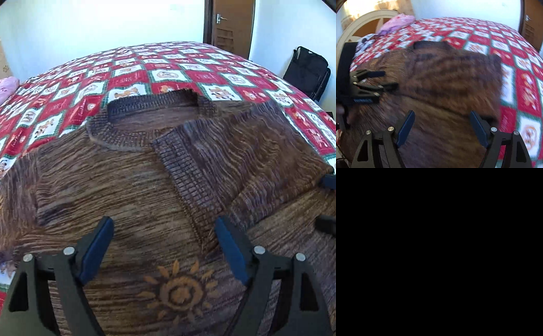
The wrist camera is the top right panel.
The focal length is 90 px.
- depth of the surface at x=422, y=137: 0.111 m
- farther of the surface at x=407, y=44 and the surface at x=450, y=38: the surface at x=407, y=44
- measured depth of the surface at x=399, y=34: 0.583 m
- distance the surface at x=462, y=159 to the surface at x=422, y=137: 0.069 m
- depth of the surface at x=397, y=117: 0.134 m
- spatial distance the surface at x=407, y=44 to the surface at x=397, y=117: 0.376 m
